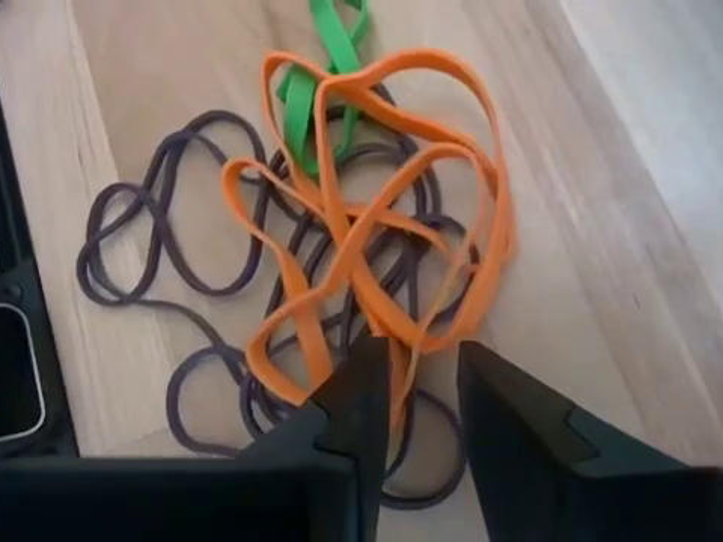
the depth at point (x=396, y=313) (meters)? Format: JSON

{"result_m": 0.115}

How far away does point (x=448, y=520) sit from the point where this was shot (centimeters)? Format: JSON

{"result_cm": 11.5}

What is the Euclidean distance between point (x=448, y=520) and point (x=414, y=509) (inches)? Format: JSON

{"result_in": 0.3}

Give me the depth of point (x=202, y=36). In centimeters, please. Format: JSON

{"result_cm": 15.8}

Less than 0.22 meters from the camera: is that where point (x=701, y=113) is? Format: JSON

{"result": true}

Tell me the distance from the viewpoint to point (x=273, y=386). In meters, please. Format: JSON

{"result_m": 0.127}

